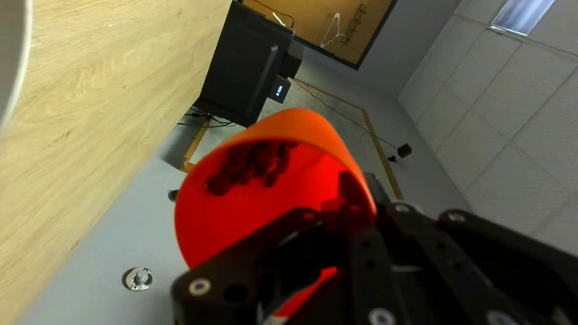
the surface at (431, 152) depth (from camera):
2.6 m.
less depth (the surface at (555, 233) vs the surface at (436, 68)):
The surface at (555, 233).
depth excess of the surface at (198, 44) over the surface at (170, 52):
0.2 m.
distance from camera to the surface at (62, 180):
0.4 m.
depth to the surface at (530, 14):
2.1 m.
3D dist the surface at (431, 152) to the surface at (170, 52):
2.4 m.
